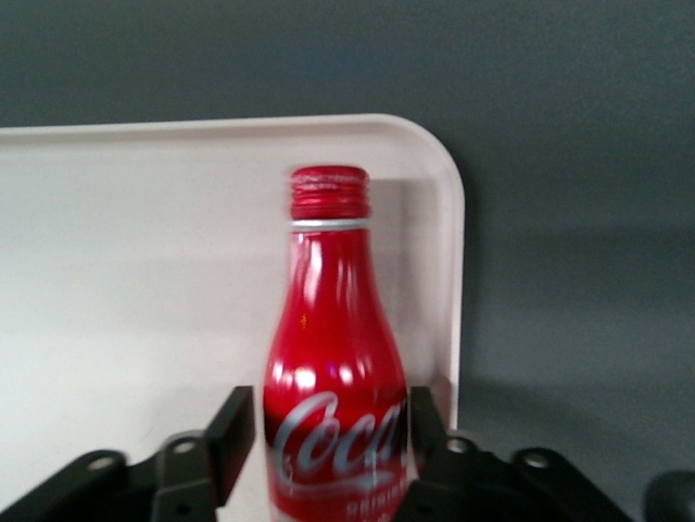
Query: Which half of the frame is the worse place to drop a tool that must not touch the part of the tray near column 143, row 231, right or left?
Result: Left
Query: Cutting the print down the middle and keeping only the right piece, would you still have most of the tray near column 143, row 231?
Result: No
Query: If this photo were rotated 180 degrees, which would then sit nearer the top edge, the bottle near column 333, row 383 or the red cap near column 327, row 190?
Result: The bottle
